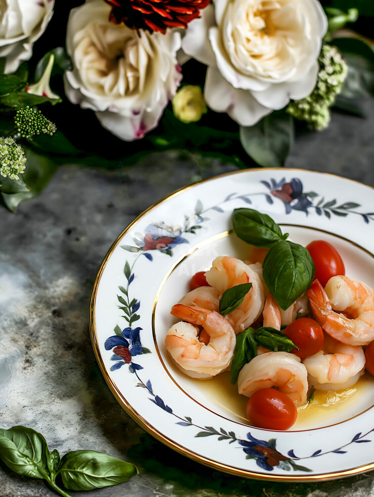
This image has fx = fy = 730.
width of the shrimp at (195, 348): 3.7 cm
grip width for the pale yellow rosebud: 2.4 cm
the red cherry tomato at (271, 410) - width: 2.2 cm
approx. length of the basil leaf at (93, 470): 4.1 cm
far object the pale yellow rosebud vs the basil leaf at (93, 470): the pale yellow rosebud
